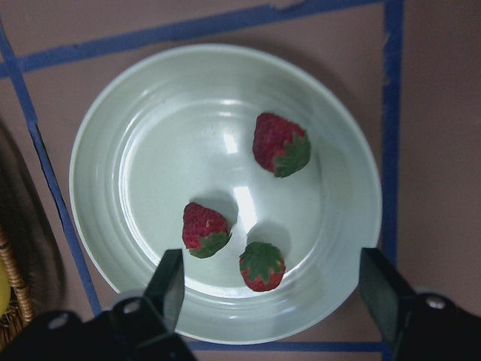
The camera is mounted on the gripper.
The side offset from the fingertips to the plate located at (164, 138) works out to 2.8 in to the left.
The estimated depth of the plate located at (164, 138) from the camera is 9.7 in.
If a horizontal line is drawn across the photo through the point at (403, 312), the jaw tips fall above it.
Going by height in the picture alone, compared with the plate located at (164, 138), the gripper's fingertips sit lower.
